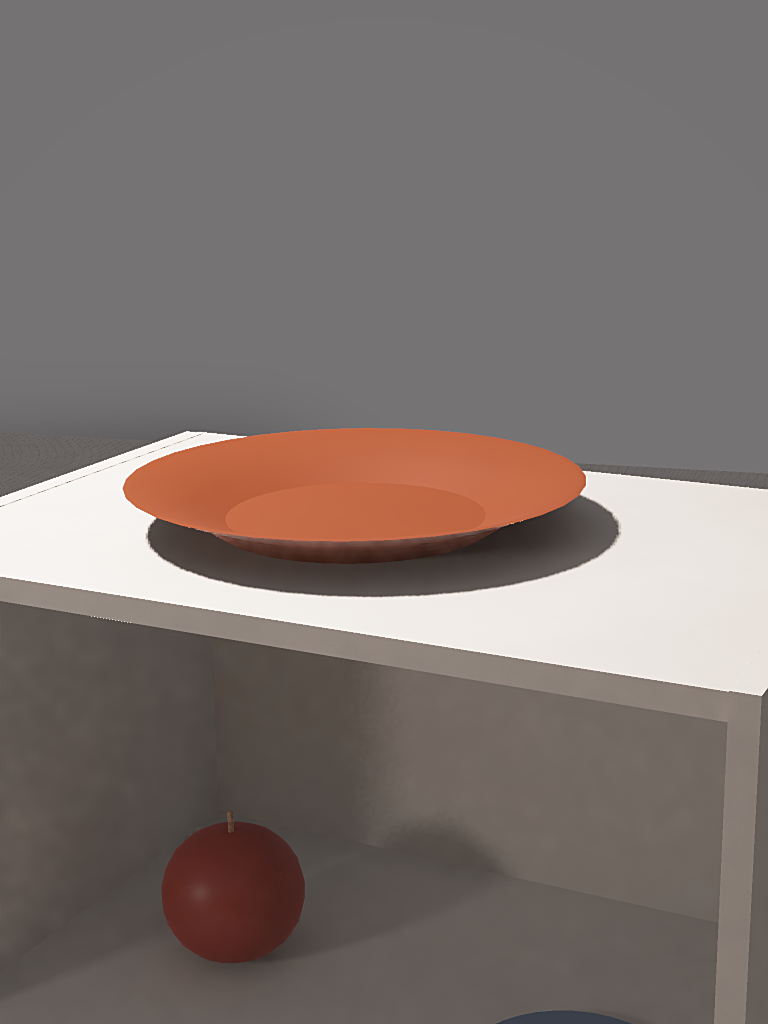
How much distance separates the camera from point 222,761?
A. 0.895 meters B. 1.676 meters
A.
Tell me the distance between the plate at 354,491 and point 638,502.
A. 0.124 meters B. 0.244 meters C. 0.954 meters D. 0.483 meters
A.
Distance of point 134,746 from the lens?
A. 0.823 meters B. 0.381 meters
A.
Answer this for the image: point 752,477 closer to the camera than the plate at 354,491?
A. No B. Yes
A.
At what distance from the camera does point 638,502 appear?
A. 0.703 meters B. 1.051 meters
A.
Okay, point 133,1014 versus point 502,815: which one's closer to the camera?
A. point 133,1014 B. point 502,815
A.
